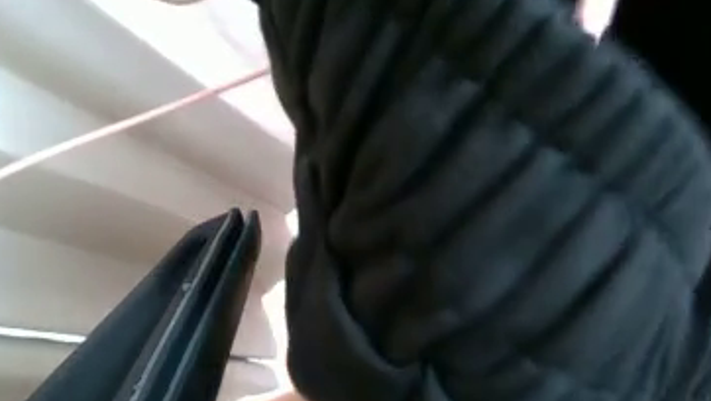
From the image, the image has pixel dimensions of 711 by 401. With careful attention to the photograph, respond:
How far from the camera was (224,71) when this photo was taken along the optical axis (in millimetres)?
1050

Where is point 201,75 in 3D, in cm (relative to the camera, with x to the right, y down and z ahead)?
(-22.8, -18.6, 102.7)

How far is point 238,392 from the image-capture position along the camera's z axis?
51.62 inches

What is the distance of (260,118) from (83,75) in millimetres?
348

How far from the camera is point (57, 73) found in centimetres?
83.8

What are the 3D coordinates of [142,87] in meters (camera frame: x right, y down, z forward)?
(-0.291, -0.155, 0.953)

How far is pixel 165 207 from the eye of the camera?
41.86 inches

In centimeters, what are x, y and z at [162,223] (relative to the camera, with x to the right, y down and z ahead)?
(-29.9, 3.8, 105.4)

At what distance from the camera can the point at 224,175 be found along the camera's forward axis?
115.9 cm

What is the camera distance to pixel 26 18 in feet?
2.578

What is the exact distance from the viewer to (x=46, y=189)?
86.9cm

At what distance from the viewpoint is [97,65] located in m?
0.883

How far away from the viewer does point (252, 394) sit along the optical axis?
4.402 feet

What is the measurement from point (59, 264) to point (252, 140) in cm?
38.6

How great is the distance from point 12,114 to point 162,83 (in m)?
0.219
